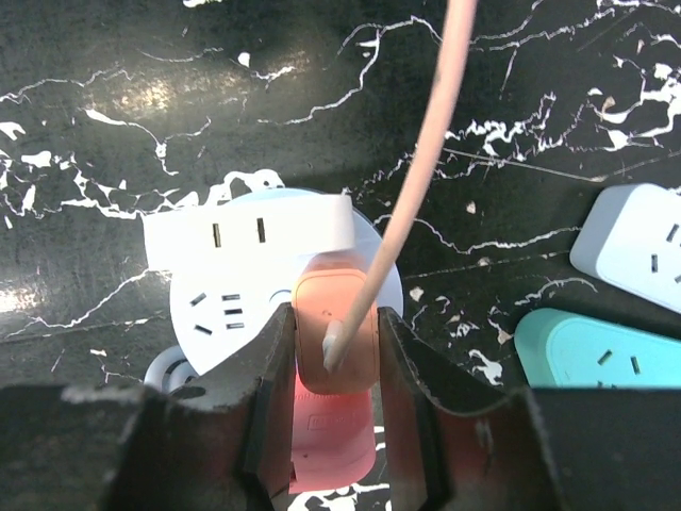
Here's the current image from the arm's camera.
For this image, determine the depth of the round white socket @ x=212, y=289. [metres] About 0.175 metres
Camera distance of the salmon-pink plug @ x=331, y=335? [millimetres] About 131 millimetres
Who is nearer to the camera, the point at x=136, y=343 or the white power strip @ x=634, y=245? The white power strip @ x=634, y=245
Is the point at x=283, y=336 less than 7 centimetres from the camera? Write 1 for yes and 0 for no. 0
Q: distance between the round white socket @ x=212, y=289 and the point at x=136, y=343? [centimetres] About 7.1 centimetres
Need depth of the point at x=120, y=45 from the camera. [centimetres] About 18.8 centimetres
